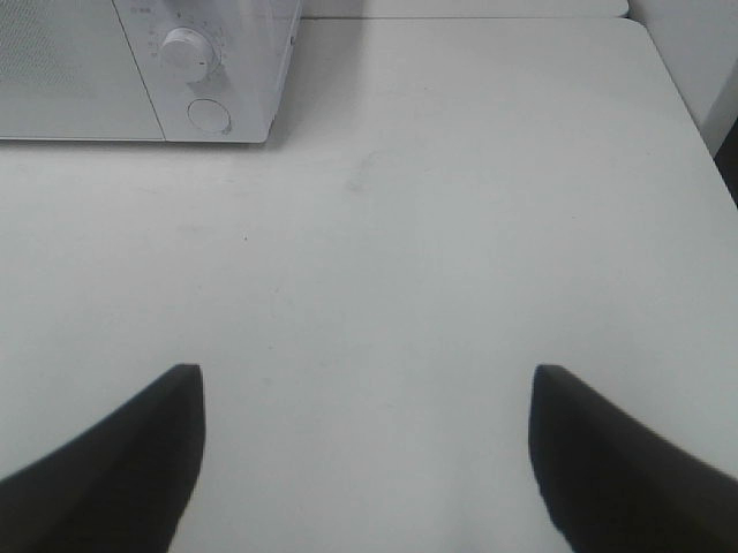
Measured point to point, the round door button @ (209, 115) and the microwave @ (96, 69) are 9 cm apart.
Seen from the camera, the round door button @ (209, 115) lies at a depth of 50 cm.
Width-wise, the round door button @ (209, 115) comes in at 3 cm.
